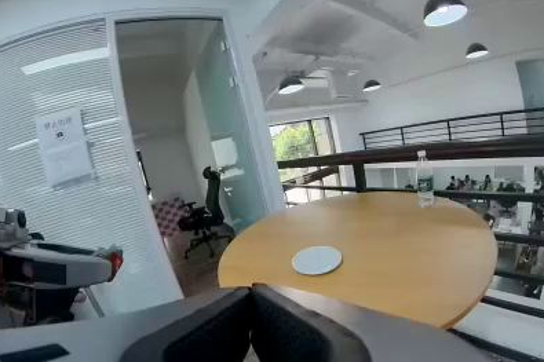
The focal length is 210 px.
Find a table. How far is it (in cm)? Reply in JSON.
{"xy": [422, 253], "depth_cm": 47.7}
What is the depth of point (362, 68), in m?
5.616
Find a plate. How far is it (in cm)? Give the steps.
Location: (317, 260)
Opposite edges: (292, 261), (342, 261)
Apparent size = 342 − 292 = 50 px
Real size ≈ 15.4 cm
Depth = focal length × real size ÷ apparent size = 210 × 15.4 ÷ 50 = 64.7 cm
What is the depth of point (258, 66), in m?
4.612
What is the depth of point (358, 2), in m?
3.081
